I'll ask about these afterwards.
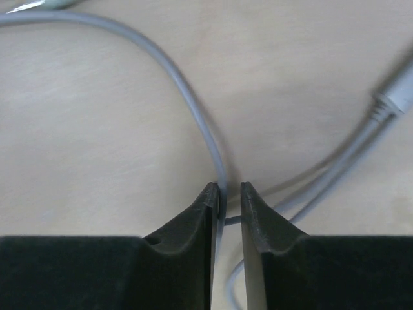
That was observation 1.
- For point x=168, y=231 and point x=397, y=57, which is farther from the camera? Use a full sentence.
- Of the pair point x=168, y=231 and point x=397, y=57, the one farther out is point x=397, y=57.
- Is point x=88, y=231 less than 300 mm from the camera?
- yes
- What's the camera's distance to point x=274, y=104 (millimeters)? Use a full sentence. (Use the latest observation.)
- From the lens, point x=274, y=104 is about 140 mm away.
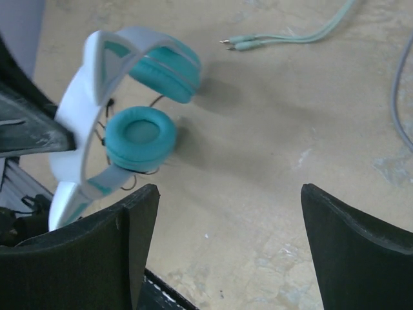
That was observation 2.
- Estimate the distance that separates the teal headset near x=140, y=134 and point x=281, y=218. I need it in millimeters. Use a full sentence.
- A straight line from the teal headset near x=140, y=134 to point x=281, y=218 would be 194 mm long.
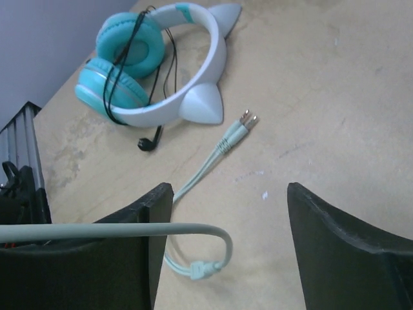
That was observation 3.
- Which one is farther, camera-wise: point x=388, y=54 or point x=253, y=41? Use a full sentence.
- Ranking point x=388, y=54 and point x=253, y=41 by depth, the farther comes out as point x=253, y=41.
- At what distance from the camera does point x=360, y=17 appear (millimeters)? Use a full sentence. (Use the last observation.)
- The camera sees point x=360, y=17 at a depth of 245 mm.
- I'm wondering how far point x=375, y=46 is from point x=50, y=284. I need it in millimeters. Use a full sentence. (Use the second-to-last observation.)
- The distance separating point x=50, y=284 and point x=375, y=46 is roughly 296 mm.
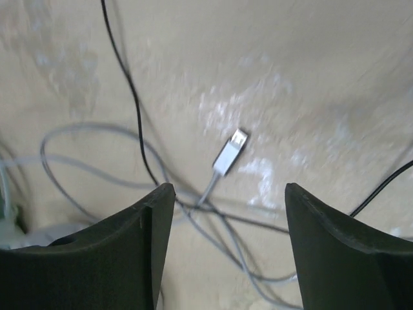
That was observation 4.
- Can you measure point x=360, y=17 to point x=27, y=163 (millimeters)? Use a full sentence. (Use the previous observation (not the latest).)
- distance from point x=360, y=17 to point x=27, y=163 is roughly 528 mm
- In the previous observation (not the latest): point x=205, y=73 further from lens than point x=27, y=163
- no
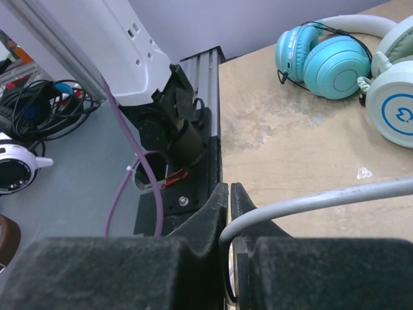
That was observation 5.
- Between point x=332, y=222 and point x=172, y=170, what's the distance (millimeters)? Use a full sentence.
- In the real scene, point x=332, y=222 and point x=172, y=170 are separated by 238 mm, point to point.
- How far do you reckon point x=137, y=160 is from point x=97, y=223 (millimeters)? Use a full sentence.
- The distance of point x=137, y=160 from point x=97, y=223 is about 120 mm.
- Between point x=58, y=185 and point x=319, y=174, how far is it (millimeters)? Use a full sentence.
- From point x=319, y=174 to point x=58, y=185 it is 477 mm.
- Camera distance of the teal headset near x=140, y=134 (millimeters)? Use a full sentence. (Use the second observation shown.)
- Measured from the camera, the teal headset near x=140, y=134 is 352 mm away.
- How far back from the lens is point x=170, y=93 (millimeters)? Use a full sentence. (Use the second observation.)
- The picture puts point x=170, y=93 at a depth of 301 mm.
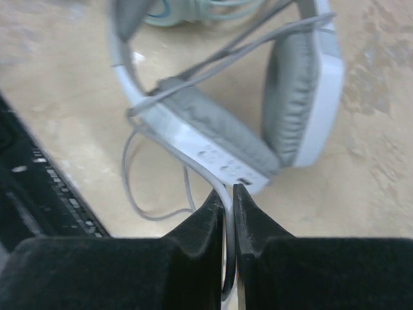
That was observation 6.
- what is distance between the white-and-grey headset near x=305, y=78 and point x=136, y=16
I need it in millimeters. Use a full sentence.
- The 3D distance between the white-and-grey headset near x=305, y=78 and point x=136, y=16 comes to 134 mm.
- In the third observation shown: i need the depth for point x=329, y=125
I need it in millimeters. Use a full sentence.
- From the lens, point x=329, y=125 is about 219 mm away.
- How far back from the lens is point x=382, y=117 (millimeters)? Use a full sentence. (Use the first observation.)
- In camera coordinates, point x=382, y=117 has a depth of 146 mm.
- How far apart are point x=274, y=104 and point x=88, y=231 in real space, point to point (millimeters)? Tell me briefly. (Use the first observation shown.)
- Straight-line distance, point x=274, y=104 to point x=88, y=231: 120 mm.
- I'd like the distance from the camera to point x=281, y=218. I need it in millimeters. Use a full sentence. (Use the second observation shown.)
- The picture puts point x=281, y=218 at a depth of 301 mm.
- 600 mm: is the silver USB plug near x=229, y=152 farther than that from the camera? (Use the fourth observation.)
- no
